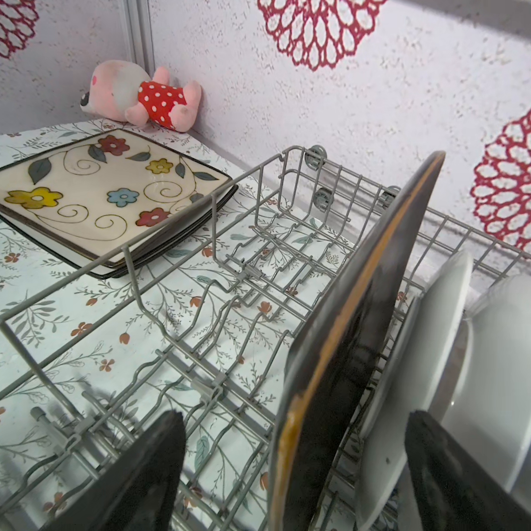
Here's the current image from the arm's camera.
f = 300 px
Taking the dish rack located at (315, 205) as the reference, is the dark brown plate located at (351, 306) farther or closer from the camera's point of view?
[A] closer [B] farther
A
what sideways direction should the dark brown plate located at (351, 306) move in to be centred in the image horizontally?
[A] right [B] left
B
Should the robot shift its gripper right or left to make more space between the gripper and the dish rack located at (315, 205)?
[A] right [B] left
B
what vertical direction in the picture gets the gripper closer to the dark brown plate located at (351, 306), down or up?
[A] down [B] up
B
